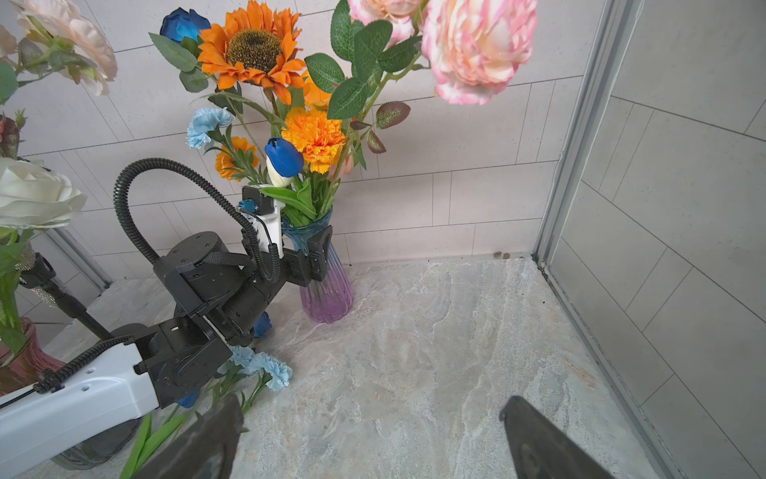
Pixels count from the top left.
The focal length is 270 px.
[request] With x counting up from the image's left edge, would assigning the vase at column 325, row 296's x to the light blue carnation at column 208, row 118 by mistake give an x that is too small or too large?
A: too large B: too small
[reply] A
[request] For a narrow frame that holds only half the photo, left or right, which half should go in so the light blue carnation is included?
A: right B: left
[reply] B
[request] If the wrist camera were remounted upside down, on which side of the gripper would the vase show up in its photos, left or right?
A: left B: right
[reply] B
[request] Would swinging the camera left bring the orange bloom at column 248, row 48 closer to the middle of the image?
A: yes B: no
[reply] A
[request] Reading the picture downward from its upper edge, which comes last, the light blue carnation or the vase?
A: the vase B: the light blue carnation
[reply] A
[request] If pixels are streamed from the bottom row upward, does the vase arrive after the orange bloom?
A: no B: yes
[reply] A
